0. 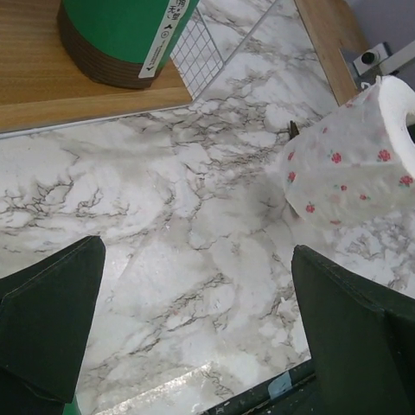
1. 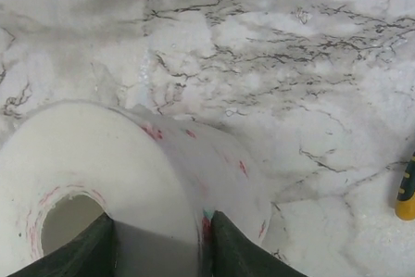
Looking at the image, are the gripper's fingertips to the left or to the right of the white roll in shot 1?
Right.

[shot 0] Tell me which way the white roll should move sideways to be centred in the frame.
Left.

